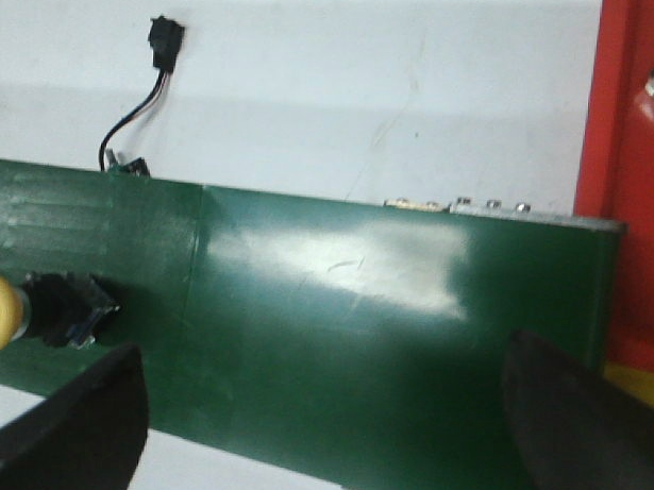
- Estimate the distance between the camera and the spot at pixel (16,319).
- The camera is 25.9 centimetres from the spot at pixel (16,319).
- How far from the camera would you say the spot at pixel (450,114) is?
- The depth is 33.4 centimetres.
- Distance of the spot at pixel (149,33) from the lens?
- It's about 40.2 centimetres away.
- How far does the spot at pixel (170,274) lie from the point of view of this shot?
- Its depth is about 30.4 centimetres.
